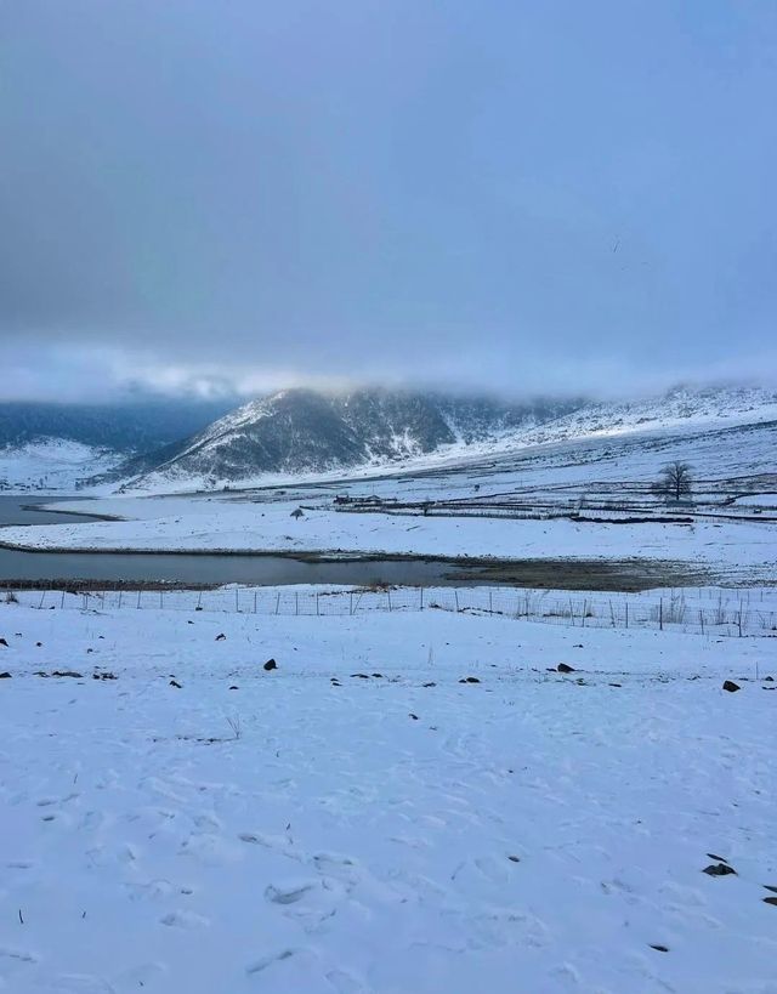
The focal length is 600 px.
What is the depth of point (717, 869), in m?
6.699
